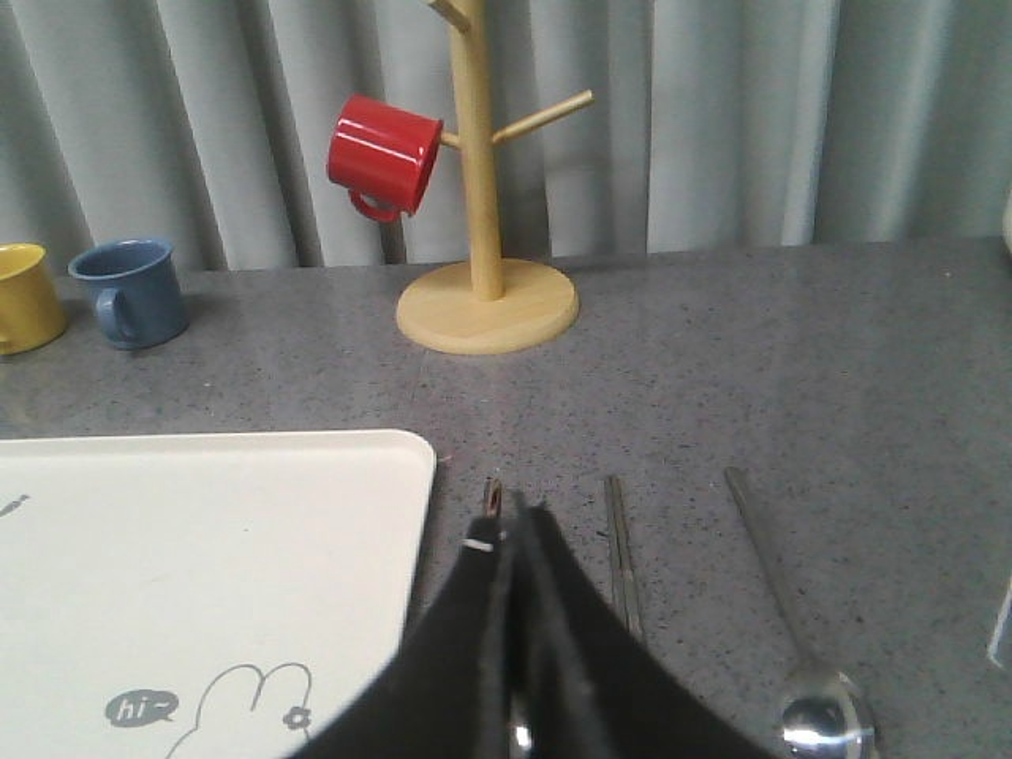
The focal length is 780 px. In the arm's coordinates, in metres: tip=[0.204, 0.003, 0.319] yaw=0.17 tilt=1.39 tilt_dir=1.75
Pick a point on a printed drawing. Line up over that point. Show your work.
Printed drawing: pixel (255, 712)
Spot straight below the gripper: below the picture
Gap right in the picture ≈ -0.132 m
Gap up in the picture ≈ 0.130 m
Picture right, in the arm's axes = (cos(yaw), sin(yaw)) = (cos(0.17), sin(0.17)) = (0.986, 0.169)
Picture up, in the arm's axes = (-sin(yaw), cos(yaw)) = (-0.169, 0.986)
Move = gap right × picture right + gap up × picture up = -0.132 × (0.986, 0.169) + 0.130 × (-0.169, 0.986) = (-0.152, 0.106) m
Target = tip + move = (0.204, 0.003) + (-0.152, 0.106) = (0.052, 0.109) m
Length of the move = √((-0.152)² + 0.106²) = 0.185 m
Lined up before moving (within 0.02 m)? 0.185 ≥ 0.02, so no
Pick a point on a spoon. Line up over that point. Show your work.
Spoon: pixel (827, 723)
Spot straight below the gripper: below the picture
Gap right in the picture ≈ 0.104 m
Gap up in the picture ≈ 0.111 m
Picture right, in the arm's axes = (cos(yaw), sin(yaw)) = (cos(0.17), sin(0.17)) = (0.986, 0.169)
Picture up, in the arm's axes = (-sin(yaw), cos(yaw)) = (-0.169, 0.986)
Move = gap right × picture right + gap up × picture up = 0.104 × (0.986, 0.169) + 0.111 × (-0.169, 0.986) = (0.084, 0.127) m
Target = tip + move = (0.204, 0.003) + (0.084, 0.127) = (0.288, 0.130) m
Length of the move = √(0.084² + 0.127²) = 0.152 m
Lined up before moving (within 0.02 m)? 0.152 ≥ 0.02, so no
